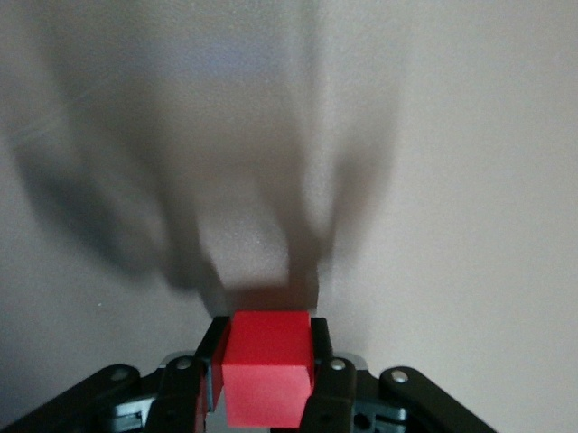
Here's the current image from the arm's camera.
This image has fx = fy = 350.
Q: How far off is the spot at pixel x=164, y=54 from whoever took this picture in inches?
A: The depth is 4.5 inches.
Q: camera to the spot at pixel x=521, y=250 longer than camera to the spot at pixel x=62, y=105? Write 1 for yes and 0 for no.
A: 1
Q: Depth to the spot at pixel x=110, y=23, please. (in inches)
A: It's 4.3 inches away.
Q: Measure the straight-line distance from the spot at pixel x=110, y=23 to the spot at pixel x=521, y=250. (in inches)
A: I'd say 7.3 inches.
